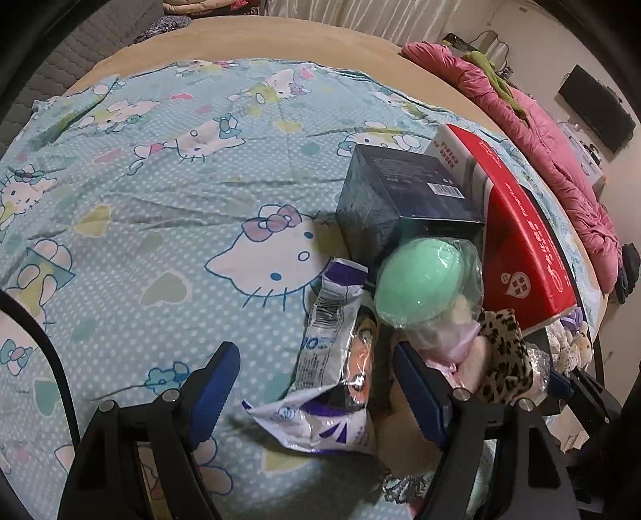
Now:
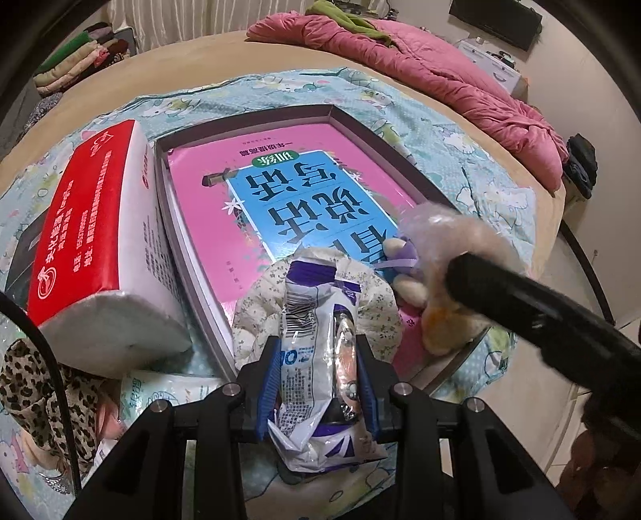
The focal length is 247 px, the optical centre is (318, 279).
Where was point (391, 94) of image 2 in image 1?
[537, 182]
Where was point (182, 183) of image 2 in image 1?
hidden
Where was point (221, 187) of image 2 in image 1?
hidden
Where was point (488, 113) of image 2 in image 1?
[583, 217]
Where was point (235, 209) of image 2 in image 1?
hidden
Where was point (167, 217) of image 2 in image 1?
hidden
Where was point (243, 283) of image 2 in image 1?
hidden
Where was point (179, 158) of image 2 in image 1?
hidden
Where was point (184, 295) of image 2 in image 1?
hidden
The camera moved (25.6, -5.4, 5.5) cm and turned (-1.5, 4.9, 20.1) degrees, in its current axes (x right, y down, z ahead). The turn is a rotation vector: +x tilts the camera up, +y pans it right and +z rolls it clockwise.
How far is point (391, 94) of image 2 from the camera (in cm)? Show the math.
In image 1: (537, 182)
Lens distortion: too large to triangulate
Depth ≈ 37.7 cm
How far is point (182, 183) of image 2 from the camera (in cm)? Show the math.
In image 1: hidden, so can't triangulate
Depth ≈ 18.8 cm
